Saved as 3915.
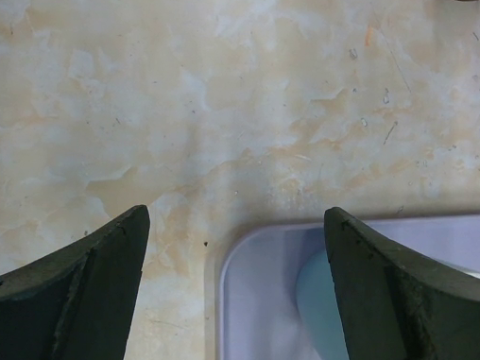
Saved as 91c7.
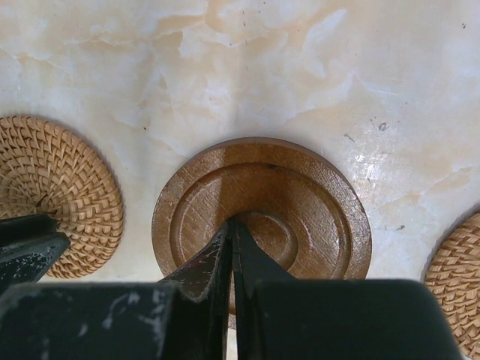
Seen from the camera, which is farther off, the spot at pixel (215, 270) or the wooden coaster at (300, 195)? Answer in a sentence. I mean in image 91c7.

I think the wooden coaster at (300, 195).

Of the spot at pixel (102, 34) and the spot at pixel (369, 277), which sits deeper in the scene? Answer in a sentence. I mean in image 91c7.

My answer is the spot at pixel (369, 277).

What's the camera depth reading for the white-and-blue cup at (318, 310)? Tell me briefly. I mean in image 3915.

7.9 in from the camera.

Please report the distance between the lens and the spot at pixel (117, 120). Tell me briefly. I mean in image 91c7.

5.7 in, roughly.

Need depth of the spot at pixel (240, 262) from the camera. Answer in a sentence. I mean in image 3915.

The spot at pixel (240, 262) sits about 9.2 in away.

